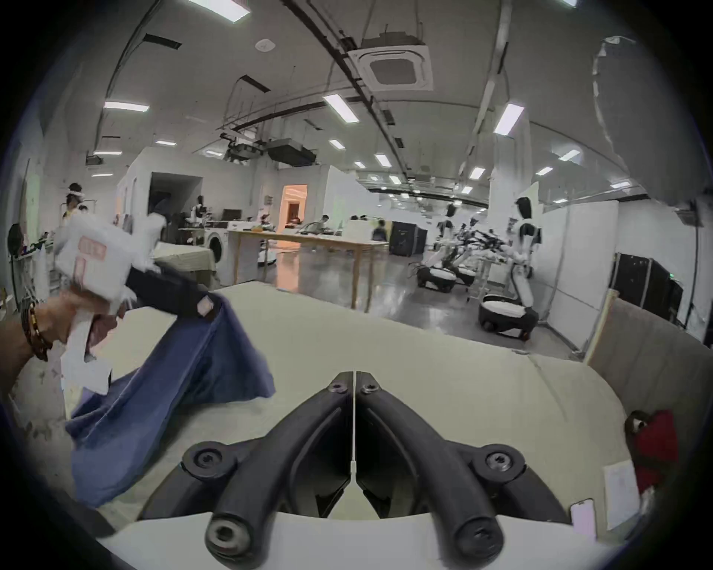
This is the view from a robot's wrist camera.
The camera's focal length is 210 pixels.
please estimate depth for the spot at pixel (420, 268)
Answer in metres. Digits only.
3.553

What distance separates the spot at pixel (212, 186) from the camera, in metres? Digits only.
5.451

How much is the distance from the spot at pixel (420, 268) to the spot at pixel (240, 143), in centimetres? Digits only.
700.9

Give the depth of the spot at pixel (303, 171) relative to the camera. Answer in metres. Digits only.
6.717

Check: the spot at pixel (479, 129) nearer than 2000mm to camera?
No.

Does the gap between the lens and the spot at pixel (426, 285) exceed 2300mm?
Yes.

